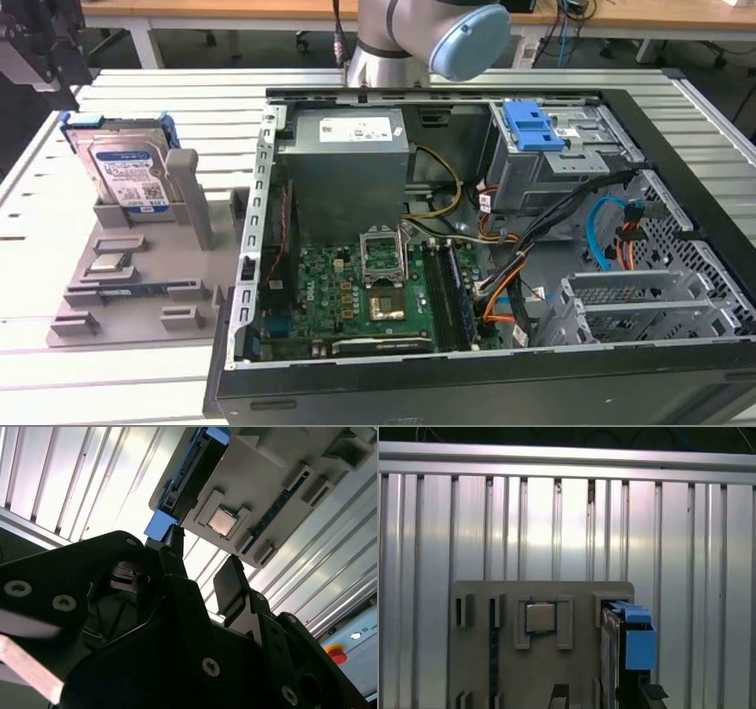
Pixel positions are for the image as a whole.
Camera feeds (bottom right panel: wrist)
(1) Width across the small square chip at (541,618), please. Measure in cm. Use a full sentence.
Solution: A gripper closing on the small square chip at (541,618) needs an opening of about 3.0 cm.
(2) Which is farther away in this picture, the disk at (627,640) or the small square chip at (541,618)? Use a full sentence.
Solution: As for the disk at (627,640) and the small square chip at (541,618), the farther away is the small square chip.
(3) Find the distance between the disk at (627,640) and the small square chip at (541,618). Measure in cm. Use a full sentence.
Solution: The small square chip at (541,618) lies at a distance from the disk at (627,640) of about 16.0 cm.
